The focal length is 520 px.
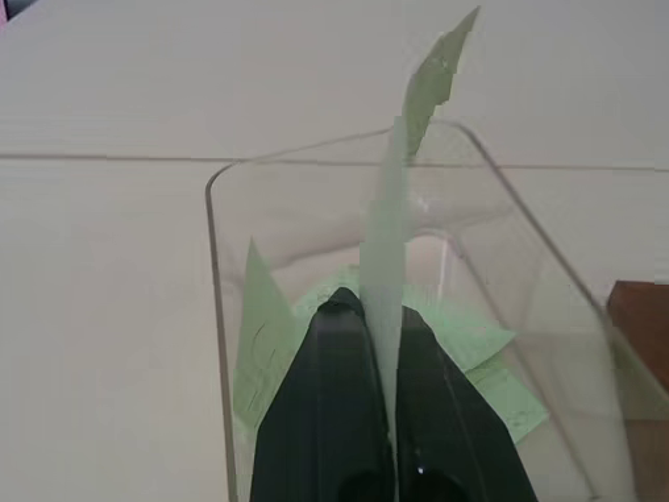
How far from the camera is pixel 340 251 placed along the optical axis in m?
0.231

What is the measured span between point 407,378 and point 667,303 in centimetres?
16.3

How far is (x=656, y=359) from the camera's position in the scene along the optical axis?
175 millimetres

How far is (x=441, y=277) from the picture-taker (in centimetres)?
22.4

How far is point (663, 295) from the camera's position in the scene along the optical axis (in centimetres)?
19.2

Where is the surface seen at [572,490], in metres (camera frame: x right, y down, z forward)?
(0.072, 0.072, 0.155)

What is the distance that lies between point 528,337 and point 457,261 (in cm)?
4.8

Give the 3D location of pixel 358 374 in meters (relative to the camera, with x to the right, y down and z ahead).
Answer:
(0.003, 0.017, 0.070)

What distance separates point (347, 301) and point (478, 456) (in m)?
0.033

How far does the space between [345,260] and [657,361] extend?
120mm

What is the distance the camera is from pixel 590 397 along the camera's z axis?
0.570 feet

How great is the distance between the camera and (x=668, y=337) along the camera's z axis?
0.180m

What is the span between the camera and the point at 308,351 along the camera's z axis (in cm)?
7.5

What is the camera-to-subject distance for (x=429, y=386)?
6.9cm

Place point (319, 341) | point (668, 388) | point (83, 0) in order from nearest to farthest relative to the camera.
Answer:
point (319, 341) → point (668, 388) → point (83, 0)

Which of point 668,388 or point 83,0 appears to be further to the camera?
point 83,0

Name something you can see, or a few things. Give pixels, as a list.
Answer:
- green note [403, 185]

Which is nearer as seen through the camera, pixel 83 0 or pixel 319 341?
pixel 319 341
